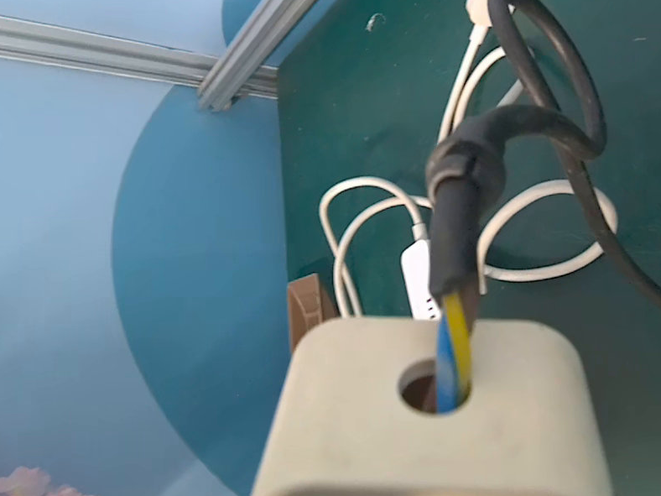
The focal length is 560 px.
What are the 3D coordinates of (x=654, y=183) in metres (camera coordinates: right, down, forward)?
(0.191, -0.035, 0.304)

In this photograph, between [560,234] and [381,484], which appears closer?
[381,484]

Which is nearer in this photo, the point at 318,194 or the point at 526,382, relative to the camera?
the point at 526,382

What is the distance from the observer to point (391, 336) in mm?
88

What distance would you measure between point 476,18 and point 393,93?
13.7cm

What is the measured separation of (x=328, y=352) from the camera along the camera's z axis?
87 millimetres

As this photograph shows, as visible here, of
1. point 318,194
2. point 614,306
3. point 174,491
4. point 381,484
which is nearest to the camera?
point 381,484

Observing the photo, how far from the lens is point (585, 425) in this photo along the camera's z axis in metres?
0.075

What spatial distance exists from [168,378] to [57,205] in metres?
0.232

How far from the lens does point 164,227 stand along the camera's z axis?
2.528ft

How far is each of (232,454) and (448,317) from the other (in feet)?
2.389

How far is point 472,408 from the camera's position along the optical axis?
0.076 metres

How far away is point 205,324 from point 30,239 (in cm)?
21.5

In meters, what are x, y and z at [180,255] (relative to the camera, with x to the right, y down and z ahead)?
(-0.186, 0.006, 0.774)

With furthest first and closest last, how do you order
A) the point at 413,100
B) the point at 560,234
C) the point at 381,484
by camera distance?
the point at 413,100 → the point at 560,234 → the point at 381,484

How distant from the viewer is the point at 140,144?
774mm

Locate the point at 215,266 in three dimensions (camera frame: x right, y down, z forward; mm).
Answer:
(-145, 19, 788)

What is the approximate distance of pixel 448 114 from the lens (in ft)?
1.505

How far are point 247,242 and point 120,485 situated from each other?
1.000 ft

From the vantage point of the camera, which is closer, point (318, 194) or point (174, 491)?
point (318, 194)

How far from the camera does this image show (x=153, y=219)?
2.512ft

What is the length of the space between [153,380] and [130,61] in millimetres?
372

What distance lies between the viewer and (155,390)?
737 mm
